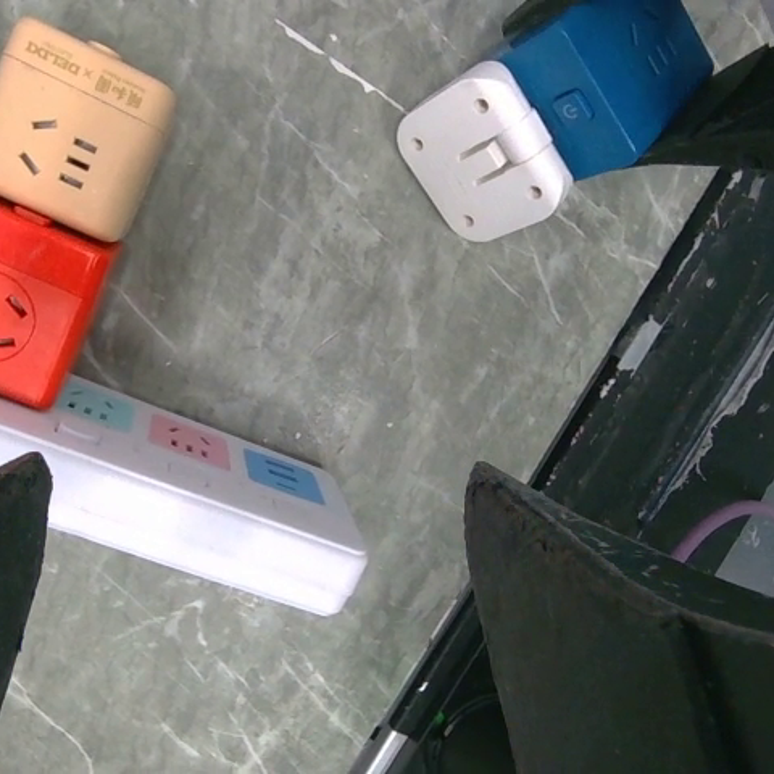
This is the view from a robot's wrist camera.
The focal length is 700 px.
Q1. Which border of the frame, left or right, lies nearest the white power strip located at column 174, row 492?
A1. left

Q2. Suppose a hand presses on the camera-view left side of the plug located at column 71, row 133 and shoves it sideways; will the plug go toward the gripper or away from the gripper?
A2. toward the gripper

